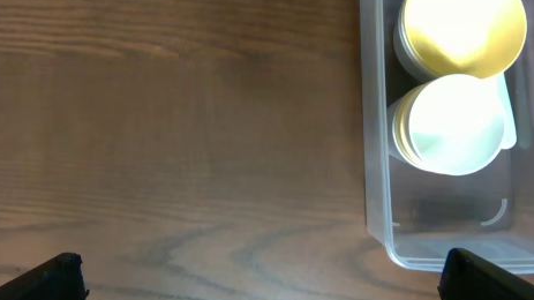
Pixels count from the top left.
Find the depth of the container at (x=520, y=211). Roughly is fine.
Answer: Approximately 40 centimeters.
How far apart sideways are the gripper tips and the container at (x=520, y=211), and in what direction? Roughly is fine.
Answer: 29 centimeters to the right.
